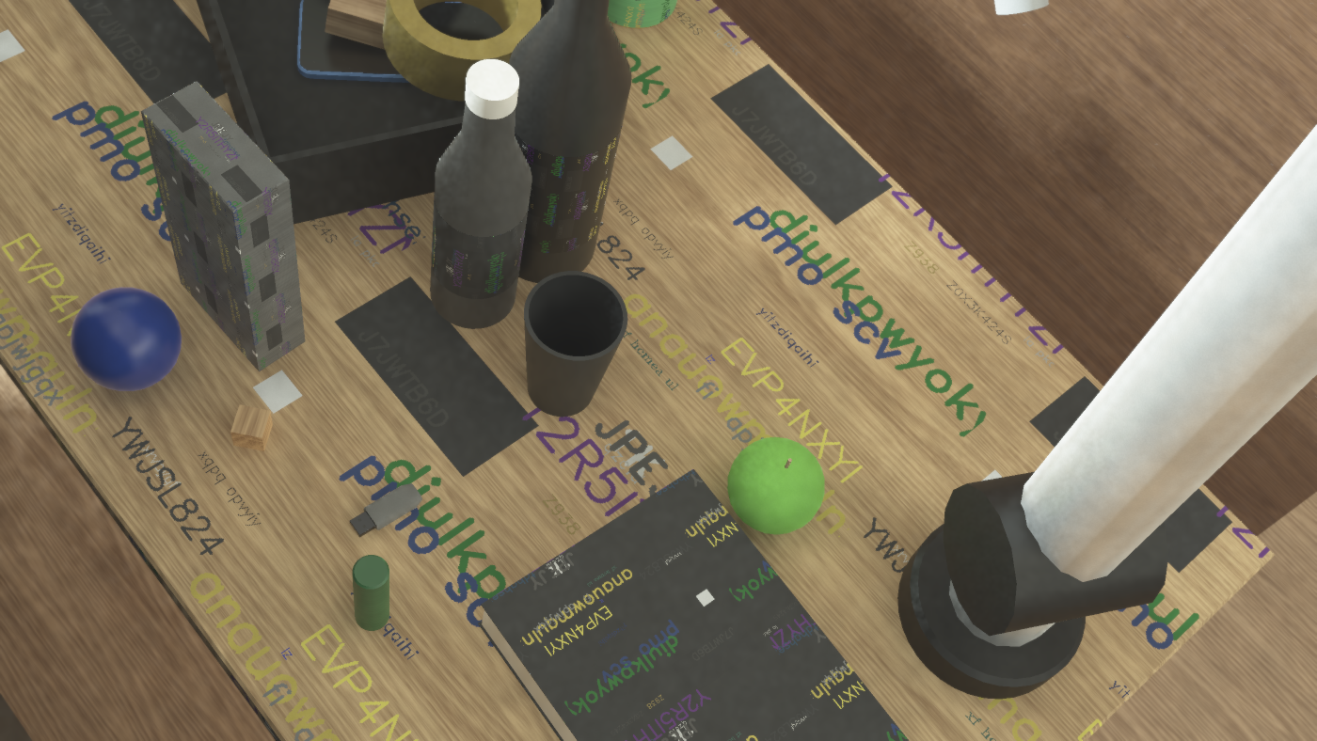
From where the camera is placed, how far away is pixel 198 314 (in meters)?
1.00

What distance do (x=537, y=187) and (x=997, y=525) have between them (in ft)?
1.18

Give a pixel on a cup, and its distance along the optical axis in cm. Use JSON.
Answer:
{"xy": [572, 329], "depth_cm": 99.2}

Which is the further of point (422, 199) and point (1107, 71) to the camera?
point (1107, 71)

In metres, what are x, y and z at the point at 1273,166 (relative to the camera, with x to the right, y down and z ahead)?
(0.506, -0.168, 1.216)

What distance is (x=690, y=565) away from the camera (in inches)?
36.52

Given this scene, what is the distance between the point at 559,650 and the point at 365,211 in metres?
0.36

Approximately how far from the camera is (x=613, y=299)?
37.22 inches

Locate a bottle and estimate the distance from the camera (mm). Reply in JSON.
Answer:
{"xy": [481, 204], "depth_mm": 900}

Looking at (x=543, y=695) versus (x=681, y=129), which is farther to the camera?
(x=681, y=129)

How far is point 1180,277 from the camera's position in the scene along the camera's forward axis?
1361mm

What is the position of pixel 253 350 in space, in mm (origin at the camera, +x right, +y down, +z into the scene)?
(-264, -13, 961)

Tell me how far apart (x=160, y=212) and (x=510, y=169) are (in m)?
0.29

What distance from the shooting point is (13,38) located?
3.547ft

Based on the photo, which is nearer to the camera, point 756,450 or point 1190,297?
point 1190,297

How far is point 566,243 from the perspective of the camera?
1.01 m

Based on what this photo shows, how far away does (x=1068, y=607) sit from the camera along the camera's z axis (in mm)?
845

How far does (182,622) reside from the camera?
5.881ft

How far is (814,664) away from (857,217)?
0.37 m
